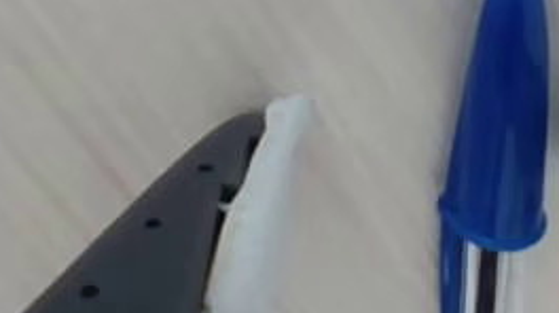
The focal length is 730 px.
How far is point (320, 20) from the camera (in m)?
0.12
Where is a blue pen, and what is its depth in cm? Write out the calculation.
Position in the image: (473, 254)
Endpoints: (440, 245), (527, 247)
Span in pixels = sqrt((527 - 440)^2 + (247 - 245)^2) = 87 px
Physical span ≈ 1.5 cm
Depth = focal length * physical span / span in pixels = 730 * 1.5 / 87 = 12.6 cm
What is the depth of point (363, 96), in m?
0.12
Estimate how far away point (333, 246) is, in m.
0.13
